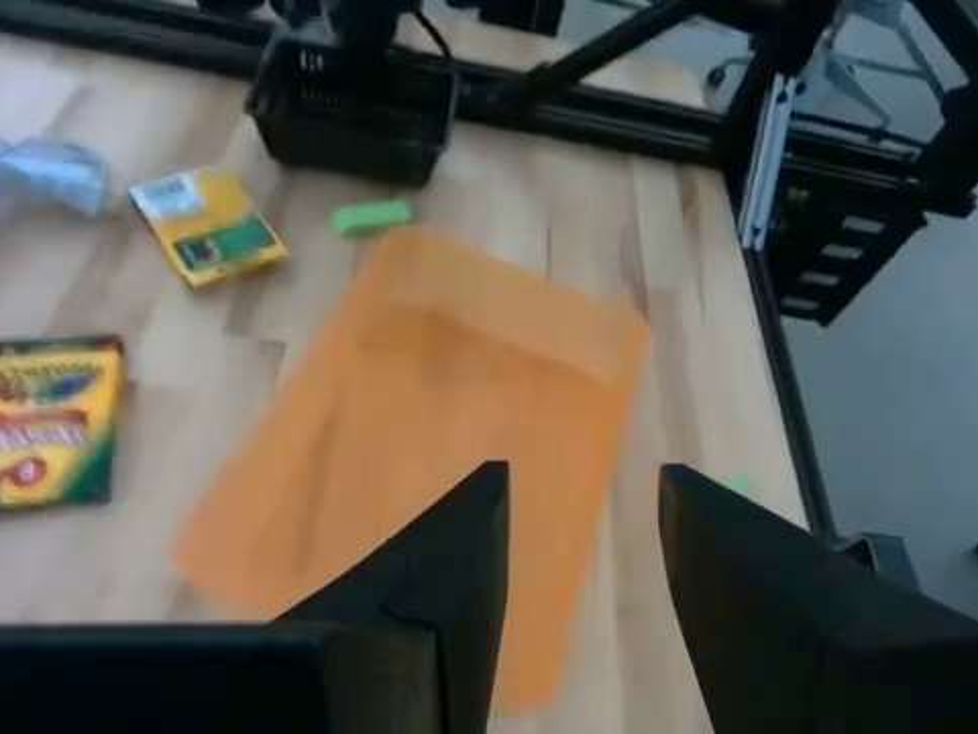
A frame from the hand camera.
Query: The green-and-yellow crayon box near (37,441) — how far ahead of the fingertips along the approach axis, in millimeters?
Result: It's 228 millimeters.
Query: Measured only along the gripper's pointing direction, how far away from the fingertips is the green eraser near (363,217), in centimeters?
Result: It's 42 centimeters.
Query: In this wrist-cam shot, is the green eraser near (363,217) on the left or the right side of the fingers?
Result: I'd say left.
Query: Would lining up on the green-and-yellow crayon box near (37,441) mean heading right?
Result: No.
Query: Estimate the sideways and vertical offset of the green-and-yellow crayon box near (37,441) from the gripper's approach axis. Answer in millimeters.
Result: Move the gripper 280 millimeters to the left and 102 millimeters down.
